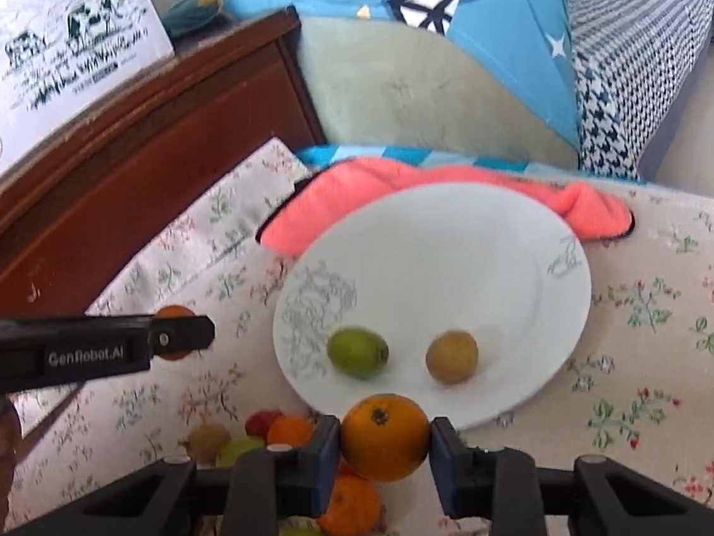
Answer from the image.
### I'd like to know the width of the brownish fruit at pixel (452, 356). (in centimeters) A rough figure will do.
It measures about 3 centimeters.

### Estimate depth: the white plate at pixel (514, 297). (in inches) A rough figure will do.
11 inches from the camera.

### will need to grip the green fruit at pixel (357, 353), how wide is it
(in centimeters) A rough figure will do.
It's about 4 centimeters across.

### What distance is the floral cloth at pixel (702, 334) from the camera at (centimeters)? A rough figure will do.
Maybe 23 centimeters.

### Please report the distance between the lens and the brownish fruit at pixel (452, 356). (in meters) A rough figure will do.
0.24 meters, roughly.

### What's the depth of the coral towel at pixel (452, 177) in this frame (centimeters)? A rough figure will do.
Close to 36 centimeters.

